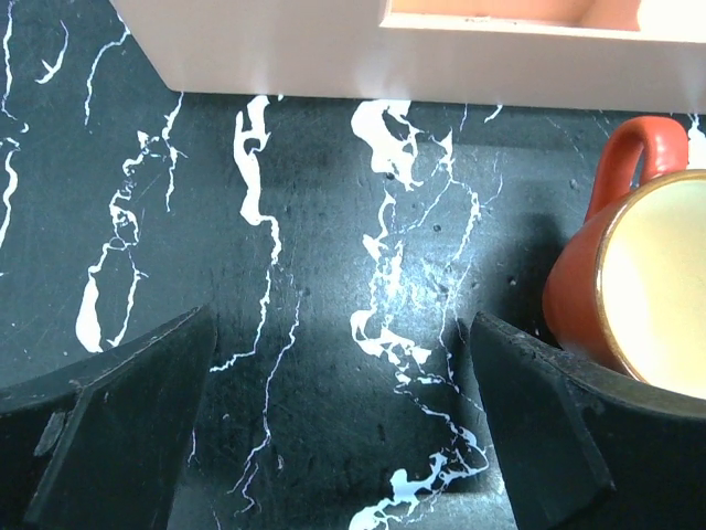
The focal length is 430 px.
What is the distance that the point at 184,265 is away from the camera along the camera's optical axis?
159 millimetres

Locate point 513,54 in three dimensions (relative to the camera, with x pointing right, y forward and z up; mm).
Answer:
(56, 142, 71)

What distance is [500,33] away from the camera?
0.132 meters

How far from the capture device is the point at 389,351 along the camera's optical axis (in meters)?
0.156

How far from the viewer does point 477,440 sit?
0.152 m

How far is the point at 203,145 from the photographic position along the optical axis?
0.547 ft

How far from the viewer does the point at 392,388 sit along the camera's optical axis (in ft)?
0.505

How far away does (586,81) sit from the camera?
0.508 feet

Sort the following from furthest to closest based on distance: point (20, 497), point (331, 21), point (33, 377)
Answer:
1. point (33, 377)
2. point (331, 21)
3. point (20, 497)

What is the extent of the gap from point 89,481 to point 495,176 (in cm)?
15.8

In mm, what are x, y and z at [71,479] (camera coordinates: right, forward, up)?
(-47, 74, -37)

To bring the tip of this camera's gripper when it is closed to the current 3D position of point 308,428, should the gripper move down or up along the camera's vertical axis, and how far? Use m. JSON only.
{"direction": "down", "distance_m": 0.037}

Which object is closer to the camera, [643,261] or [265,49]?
[643,261]

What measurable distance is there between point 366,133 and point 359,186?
0.022m

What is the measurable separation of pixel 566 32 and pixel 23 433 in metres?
0.166

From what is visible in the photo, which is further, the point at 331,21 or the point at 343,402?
the point at 343,402

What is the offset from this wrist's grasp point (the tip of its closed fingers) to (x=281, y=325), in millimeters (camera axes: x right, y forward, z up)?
(-21, 7, -2)

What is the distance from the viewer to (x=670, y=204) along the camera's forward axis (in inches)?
4.38

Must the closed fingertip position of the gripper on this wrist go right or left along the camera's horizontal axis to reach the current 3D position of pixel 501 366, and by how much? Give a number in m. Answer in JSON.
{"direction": "right", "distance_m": 0.045}

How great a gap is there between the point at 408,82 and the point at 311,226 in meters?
0.064

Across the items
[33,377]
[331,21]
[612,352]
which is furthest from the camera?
[33,377]

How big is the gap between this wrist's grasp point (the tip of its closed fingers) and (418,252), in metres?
0.041

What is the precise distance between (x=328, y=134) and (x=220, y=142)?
0.042 metres

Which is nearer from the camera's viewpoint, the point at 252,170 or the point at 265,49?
the point at 265,49

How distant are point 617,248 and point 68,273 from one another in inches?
6.99

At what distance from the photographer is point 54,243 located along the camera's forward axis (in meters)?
0.159

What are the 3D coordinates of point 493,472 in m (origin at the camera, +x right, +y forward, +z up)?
(0.052, 0.150, -0.071)
